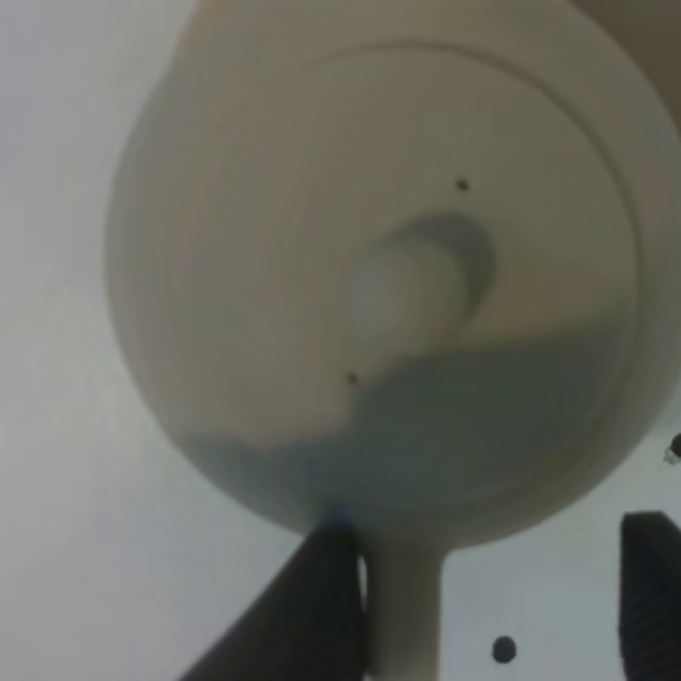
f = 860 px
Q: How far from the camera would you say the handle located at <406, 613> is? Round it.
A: ~0.12 m.
